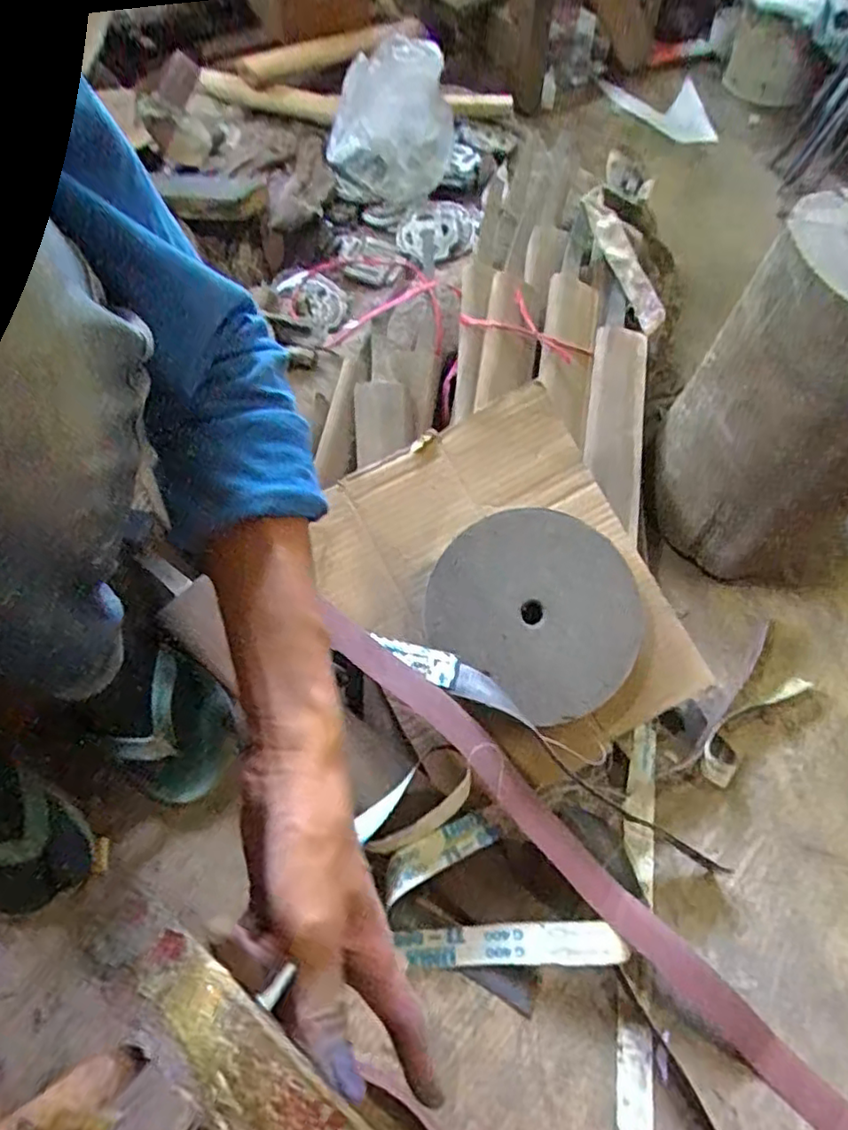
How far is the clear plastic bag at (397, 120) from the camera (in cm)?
78.3
